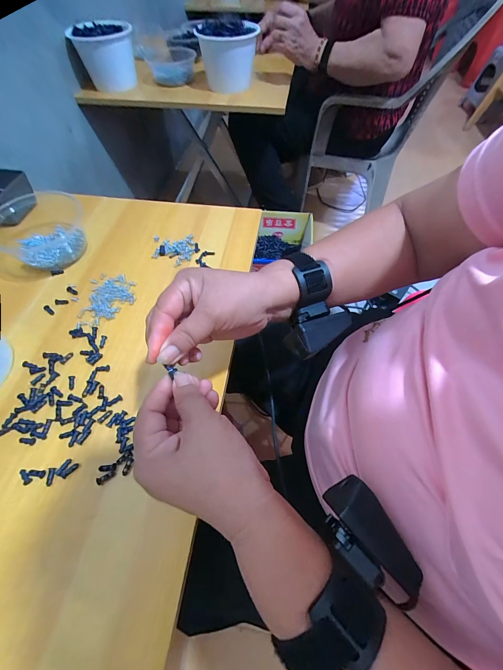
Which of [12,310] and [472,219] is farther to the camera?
[12,310]

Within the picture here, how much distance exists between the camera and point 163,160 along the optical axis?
1131 millimetres

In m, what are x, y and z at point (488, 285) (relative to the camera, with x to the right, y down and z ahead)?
(0.146, -0.030, 0.172)

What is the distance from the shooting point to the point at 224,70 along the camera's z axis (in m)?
0.778

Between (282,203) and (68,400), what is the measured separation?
4.146 ft

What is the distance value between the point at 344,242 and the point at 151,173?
48.44 inches

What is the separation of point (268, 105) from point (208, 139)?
576 mm

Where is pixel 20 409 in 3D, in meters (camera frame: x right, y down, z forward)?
(-0.260, 0.085, 0.314)

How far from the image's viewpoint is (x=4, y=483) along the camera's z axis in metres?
0.275

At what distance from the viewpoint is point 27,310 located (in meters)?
0.386

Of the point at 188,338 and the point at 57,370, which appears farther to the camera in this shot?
the point at 57,370

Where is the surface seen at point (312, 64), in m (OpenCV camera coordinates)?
(0.164, -0.726, 0.746)

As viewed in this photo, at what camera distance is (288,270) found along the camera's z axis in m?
0.258

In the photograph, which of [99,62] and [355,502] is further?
[99,62]

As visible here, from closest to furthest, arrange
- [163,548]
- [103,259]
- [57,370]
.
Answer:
[163,548], [57,370], [103,259]

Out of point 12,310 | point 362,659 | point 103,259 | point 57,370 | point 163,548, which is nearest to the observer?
point 362,659

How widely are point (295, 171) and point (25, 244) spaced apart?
1.032 metres

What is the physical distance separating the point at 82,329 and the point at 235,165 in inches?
52.45

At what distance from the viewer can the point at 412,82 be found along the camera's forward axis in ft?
2.530

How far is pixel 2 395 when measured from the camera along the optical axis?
322mm

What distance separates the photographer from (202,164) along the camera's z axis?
105.2 cm

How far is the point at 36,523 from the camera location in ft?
0.844

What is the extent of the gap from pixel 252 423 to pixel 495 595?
68.3 cm
